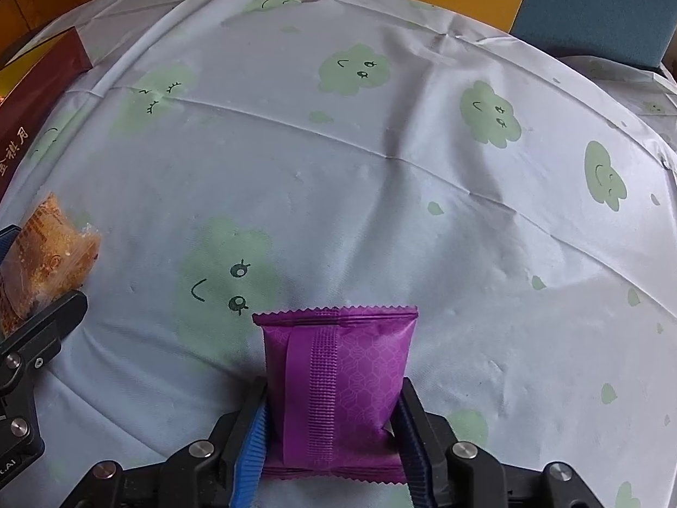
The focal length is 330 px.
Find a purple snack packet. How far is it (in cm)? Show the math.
Position in the image: (334, 363)
Edges: (267, 392), (398, 395)
Apparent size = √((398 − 267)² + (395 − 392)²) = 131 px
Actual size ≈ 4.1 cm
Depth = focal length × actual size / apparent size = 330 × 4.1 / 131 = 10.3 cm
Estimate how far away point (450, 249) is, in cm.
14.1
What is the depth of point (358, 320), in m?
0.103
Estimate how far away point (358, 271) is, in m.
0.136
